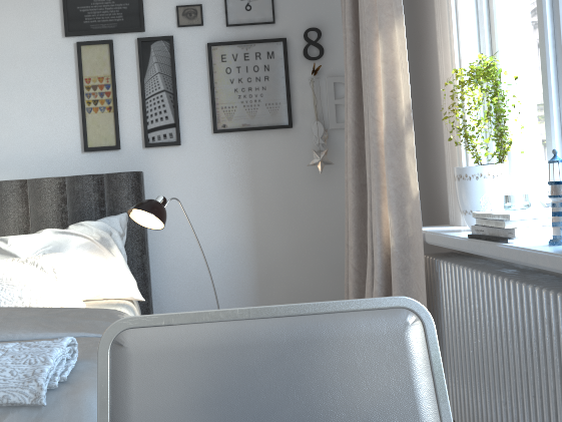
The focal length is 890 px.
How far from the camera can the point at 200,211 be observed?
407 centimetres

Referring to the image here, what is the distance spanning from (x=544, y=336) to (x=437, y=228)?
1.00 meters

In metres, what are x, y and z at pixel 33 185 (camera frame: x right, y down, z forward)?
(-1.09, -0.11, 3.83)

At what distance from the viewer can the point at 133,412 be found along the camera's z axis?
1070mm

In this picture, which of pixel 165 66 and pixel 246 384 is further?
pixel 165 66

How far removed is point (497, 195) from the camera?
283cm

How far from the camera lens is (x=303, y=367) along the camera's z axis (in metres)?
1.10

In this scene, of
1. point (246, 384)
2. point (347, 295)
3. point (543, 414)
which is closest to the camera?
point (246, 384)

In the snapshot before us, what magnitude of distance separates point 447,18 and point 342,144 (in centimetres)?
107

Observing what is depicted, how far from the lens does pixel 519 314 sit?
2373mm

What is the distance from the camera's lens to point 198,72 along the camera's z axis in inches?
160

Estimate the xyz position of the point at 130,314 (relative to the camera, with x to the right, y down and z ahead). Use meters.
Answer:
(-0.57, 0.39, 3.34)

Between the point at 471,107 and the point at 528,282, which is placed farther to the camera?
the point at 471,107

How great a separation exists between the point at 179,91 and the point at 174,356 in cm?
307

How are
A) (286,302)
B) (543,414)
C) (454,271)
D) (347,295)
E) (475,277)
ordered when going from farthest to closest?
(286,302), (347,295), (454,271), (475,277), (543,414)

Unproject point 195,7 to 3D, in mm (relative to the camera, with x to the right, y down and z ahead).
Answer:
(-391, -934, 4043)

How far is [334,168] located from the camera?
413 centimetres

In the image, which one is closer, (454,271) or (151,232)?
(454,271)

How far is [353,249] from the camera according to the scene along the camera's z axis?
3647mm

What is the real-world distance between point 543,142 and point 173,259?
1.86 meters

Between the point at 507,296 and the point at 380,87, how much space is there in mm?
1073

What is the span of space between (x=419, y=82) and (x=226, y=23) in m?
0.95

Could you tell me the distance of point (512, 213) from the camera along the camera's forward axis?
2.44 meters
